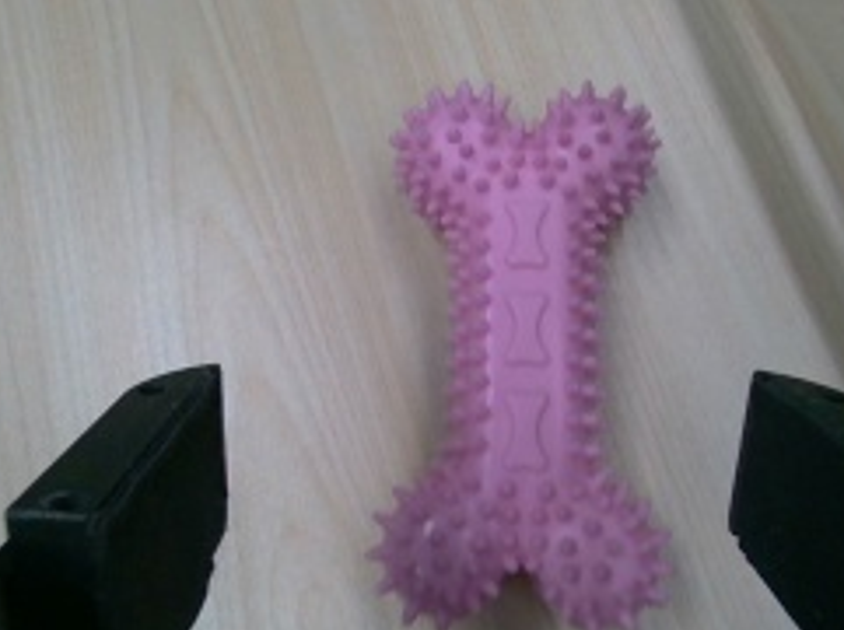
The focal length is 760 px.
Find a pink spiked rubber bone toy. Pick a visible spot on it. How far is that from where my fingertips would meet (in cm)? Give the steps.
Where the fingertips would meet: pixel (465, 400), depth: about 11.2 cm
Pink spiked rubber bone toy: pixel (516, 505), depth: about 14.4 cm
Forward = object depth - fingertip depth = 14.4 - 11.2 = 3.2 cm
Right of the fingertips: about 1.2 cm
Down from the fingertips: about 2.2 cm
Total distance = sqrt(forward^2 + right^2 + down^2) = sqrt(3.2^2 + 1.2^2 + 2.2^2) = 4.1 cm
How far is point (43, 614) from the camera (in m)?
0.067
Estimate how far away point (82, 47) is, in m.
0.213
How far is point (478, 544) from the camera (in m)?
0.143
